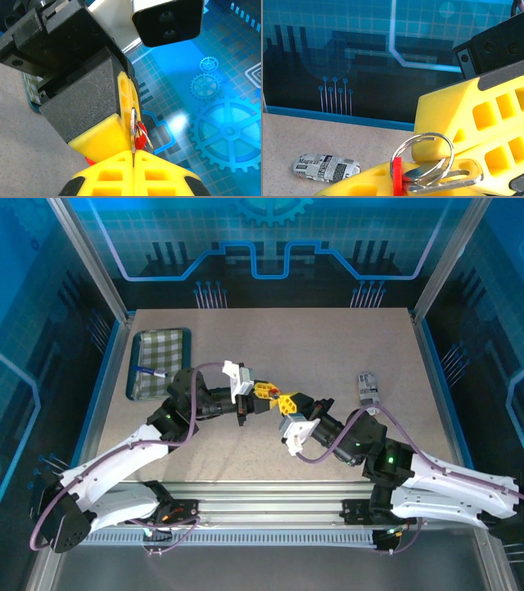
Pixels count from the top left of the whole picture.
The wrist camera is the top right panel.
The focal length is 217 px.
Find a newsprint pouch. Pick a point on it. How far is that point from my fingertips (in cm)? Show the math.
Where the fingertips would meet: pixel (398, 174), depth ≈ 9.3 cm
Newsprint pouch: pixel (325, 166), depth ≈ 50.2 cm
Ahead = object depth − fingertip depth = 50.2 − 9.3 = 40.9 cm
Right of the fingertips ≈ -16.5 cm
Down from the fingertips ≈ 13.1 cm
Straight-line distance = √(ahead² + right² + down²) = √(40.9² + (-16.5)² + 13.1²) = 46.0 cm
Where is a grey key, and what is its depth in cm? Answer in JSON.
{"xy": [454, 180], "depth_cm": 7.1}
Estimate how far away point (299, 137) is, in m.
0.65
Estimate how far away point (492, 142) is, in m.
0.09
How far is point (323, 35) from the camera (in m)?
0.69
